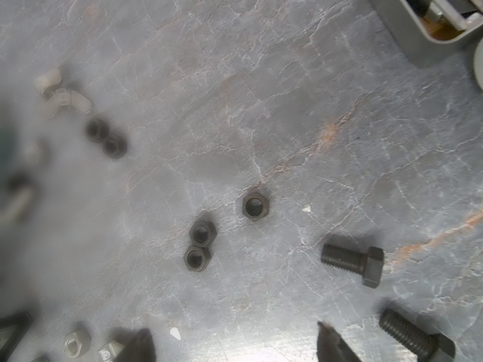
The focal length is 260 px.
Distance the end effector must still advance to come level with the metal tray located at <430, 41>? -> 12.1 centimeters
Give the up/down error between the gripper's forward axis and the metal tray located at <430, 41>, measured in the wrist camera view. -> Up 9.6 centimeters
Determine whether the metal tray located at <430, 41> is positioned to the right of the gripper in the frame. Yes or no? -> Yes
